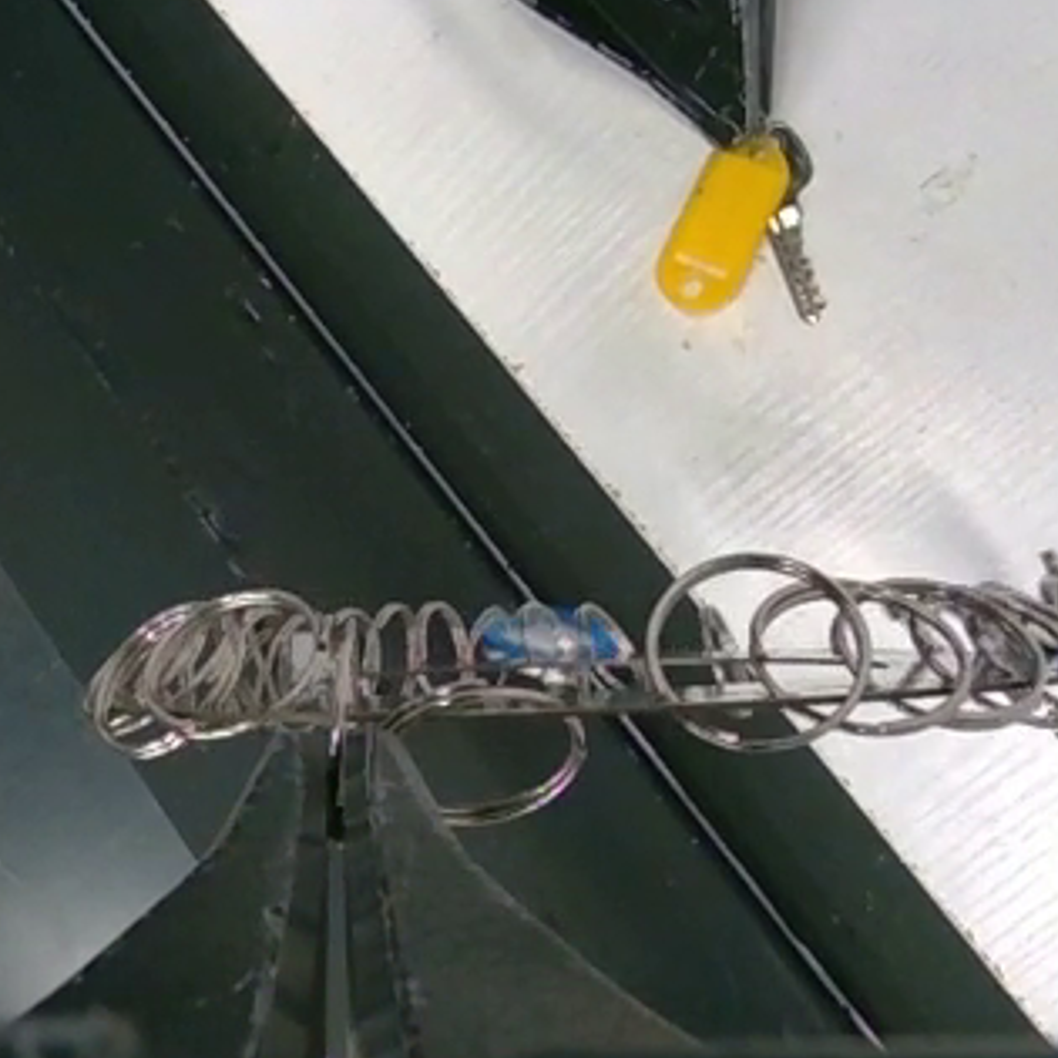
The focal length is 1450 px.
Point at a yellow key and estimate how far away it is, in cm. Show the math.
Location: (710, 253)
Opposite edges: (682, 310), (769, 136)
Apparent span = √((769 − 682)² + (310 − 136)²) = 195 px
Real span ≈ 4.9 cm
Distance from the camera = focal length × real span ÷ apparent span = 1450 × 4.9 ÷ 195 = 36.4 cm
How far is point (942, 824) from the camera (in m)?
0.364
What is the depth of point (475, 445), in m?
0.412
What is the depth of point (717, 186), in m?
0.375
